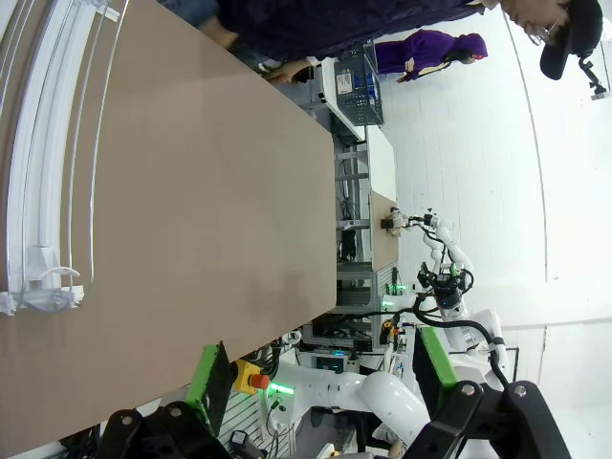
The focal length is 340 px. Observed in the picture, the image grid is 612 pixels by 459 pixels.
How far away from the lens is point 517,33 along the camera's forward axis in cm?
394.8

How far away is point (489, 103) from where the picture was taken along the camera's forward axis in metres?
4.211

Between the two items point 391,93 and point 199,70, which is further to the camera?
point 391,93

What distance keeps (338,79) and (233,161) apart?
2.895 feet

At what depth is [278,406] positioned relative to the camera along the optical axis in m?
0.962

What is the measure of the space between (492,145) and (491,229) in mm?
1174

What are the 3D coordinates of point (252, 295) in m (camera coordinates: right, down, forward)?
(-0.121, 0.098, 0.687)

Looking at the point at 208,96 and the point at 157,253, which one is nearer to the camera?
the point at 157,253

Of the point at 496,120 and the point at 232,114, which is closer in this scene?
the point at 232,114

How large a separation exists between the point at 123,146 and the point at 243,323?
0.398 meters

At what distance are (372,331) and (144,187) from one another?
107.47 inches

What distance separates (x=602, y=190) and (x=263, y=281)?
194.90 inches

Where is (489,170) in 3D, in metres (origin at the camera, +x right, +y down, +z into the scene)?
(2.400, -1.043, 4.214)

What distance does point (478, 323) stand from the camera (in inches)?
37.94

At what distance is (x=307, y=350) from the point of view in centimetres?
326.3

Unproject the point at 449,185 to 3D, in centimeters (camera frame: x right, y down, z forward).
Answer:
(188.0, -84.0, 443.7)

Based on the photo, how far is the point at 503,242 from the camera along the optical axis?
4.106 metres

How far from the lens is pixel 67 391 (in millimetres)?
298

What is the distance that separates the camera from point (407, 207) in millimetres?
4695

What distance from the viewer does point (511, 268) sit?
404.9 centimetres

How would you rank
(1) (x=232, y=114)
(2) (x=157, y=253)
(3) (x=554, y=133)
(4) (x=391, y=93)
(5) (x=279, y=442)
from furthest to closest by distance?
(4) (x=391, y=93)
(3) (x=554, y=133)
(5) (x=279, y=442)
(1) (x=232, y=114)
(2) (x=157, y=253)

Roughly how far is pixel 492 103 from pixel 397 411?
481.4 cm

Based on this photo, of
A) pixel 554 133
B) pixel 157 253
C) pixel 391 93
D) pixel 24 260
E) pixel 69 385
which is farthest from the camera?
pixel 391 93
